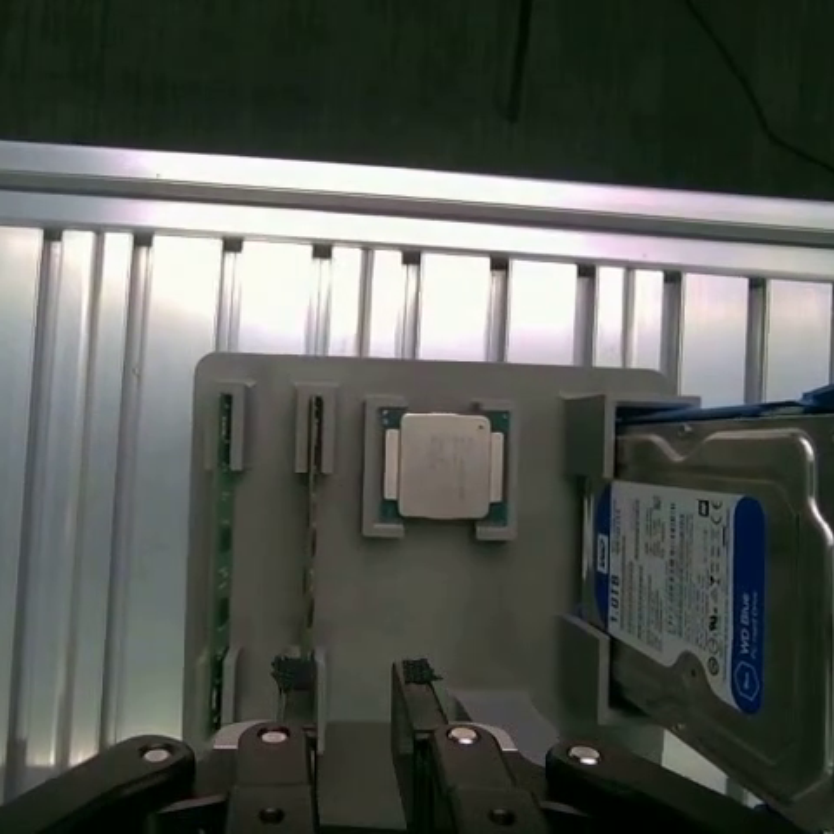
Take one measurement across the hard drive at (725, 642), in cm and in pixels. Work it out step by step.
True size ≈ 10.0 cm
Edges: (724, 771), (728, 420)
Apparent size = sqrt((728 - 724)^2 + (771 - 420)^2) = 351 px
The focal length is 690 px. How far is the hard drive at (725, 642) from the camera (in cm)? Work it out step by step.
Distance from the camera = focal length * true size / apparent size = 690 * 10.0 / 351 = 19.7 cm
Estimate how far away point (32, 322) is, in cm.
30.1
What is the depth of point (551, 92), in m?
1.20
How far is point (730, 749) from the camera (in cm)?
18.9
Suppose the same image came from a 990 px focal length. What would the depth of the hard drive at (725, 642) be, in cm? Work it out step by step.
Distance from the camera = focal length * true size / apparent size = 990 * 10.0 / 351 = 28.2 cm
